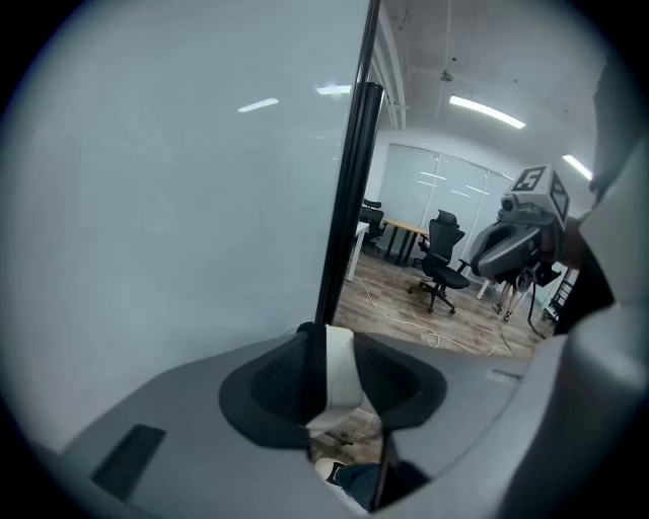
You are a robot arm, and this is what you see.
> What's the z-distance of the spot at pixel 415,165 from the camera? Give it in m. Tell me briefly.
Around 2.77 metres.
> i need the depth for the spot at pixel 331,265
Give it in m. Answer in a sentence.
That's 0.15 metres.
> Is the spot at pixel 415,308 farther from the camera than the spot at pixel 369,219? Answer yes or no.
no
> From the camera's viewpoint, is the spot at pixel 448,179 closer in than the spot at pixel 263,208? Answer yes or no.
no
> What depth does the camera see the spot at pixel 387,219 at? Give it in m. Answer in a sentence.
I'd say 3.12 metres.
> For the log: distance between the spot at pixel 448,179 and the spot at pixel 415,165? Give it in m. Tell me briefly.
Just about 0.79 metres.
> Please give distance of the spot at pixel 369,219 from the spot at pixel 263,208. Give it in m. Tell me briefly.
Close to 3.12 metres.
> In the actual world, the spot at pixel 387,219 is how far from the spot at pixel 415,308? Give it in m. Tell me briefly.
Straight line: 2.06 metres.
